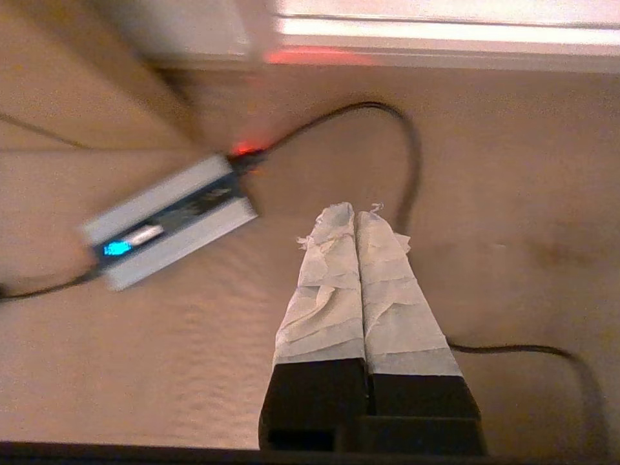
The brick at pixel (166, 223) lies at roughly 552 mm from the camera.
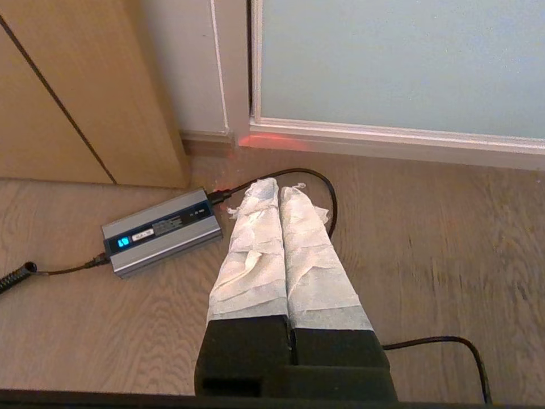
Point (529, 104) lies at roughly 694 mm from the camera.
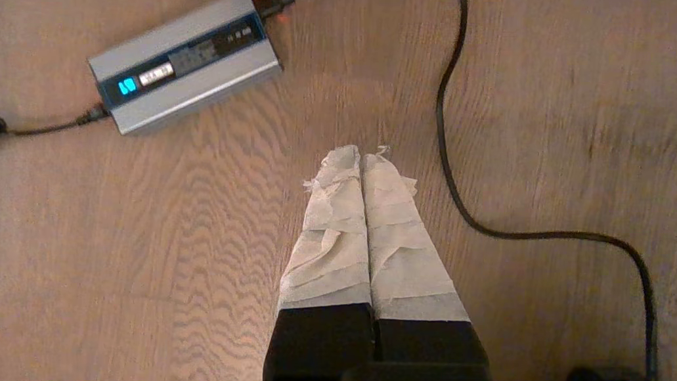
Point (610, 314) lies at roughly 587 mm from the camera.
